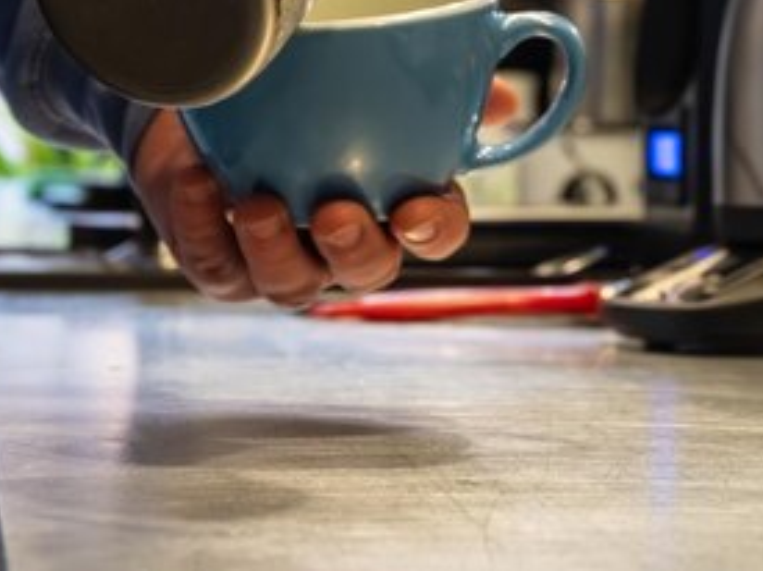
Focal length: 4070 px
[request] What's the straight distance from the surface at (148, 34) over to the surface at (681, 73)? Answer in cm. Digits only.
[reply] 66
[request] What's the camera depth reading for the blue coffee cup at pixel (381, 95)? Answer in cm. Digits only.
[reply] 142
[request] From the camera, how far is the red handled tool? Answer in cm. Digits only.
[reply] 187
